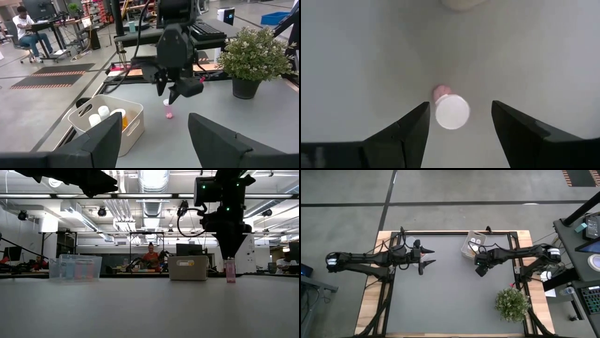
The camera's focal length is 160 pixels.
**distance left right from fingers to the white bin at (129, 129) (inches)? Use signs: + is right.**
-1.6

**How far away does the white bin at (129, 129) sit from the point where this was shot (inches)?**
15.9

